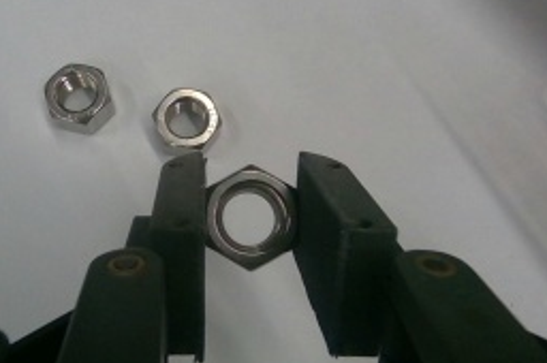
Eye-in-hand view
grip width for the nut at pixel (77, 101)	0.8 inches
